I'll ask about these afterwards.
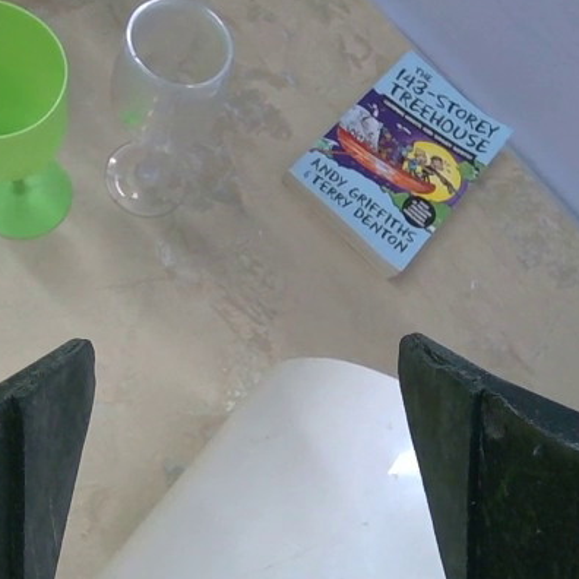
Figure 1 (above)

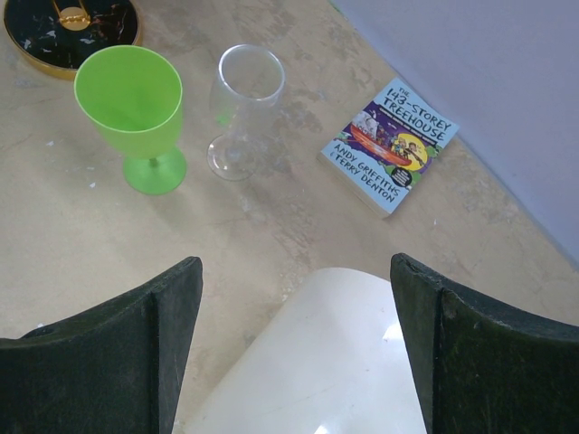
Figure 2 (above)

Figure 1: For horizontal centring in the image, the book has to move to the left.
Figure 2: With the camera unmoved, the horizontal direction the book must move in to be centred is left.
